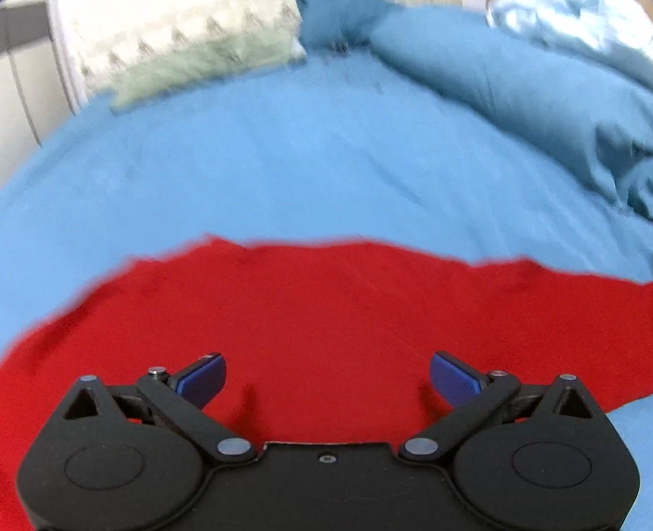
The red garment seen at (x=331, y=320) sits 8.1 inches from the camera.
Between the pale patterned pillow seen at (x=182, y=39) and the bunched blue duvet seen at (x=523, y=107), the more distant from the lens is the pale patterned pillow.
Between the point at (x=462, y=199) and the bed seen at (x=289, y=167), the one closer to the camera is the point at (x=462, y=199).
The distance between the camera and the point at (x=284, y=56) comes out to 32.1 inches.
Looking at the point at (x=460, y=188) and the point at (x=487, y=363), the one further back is the point at (x=460, y=188).
